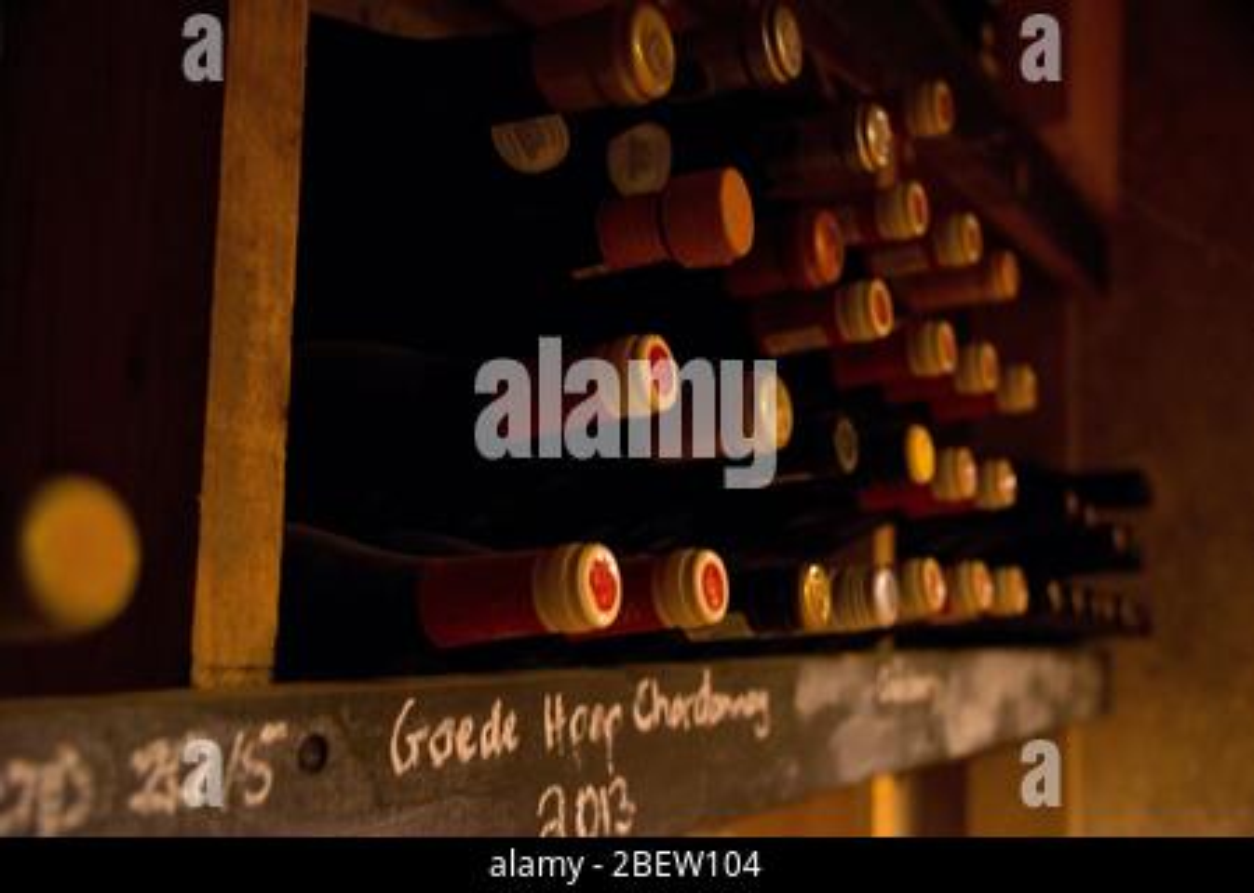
How wide does the hand have to open to take the red foil capsule at [518, 595]?
25 millimeters
Roughly how long would you say the red foil capsule at [518, 595] is?
60 millimeters
Please determine how far apart the wine bottle at [439, 595] and the red foil capsule at [518, 595] are.
33 millimeters
In this picture, how far from the camera is the red foil capsule at [518, 595]?
627 millimeters
